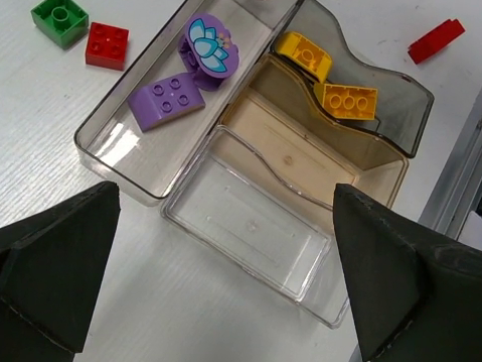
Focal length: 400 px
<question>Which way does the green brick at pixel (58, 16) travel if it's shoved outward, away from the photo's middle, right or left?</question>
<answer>left</answer>
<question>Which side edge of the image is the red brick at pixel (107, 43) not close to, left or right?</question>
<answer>right</answer>
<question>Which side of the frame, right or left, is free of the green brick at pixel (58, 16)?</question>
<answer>right</answer>
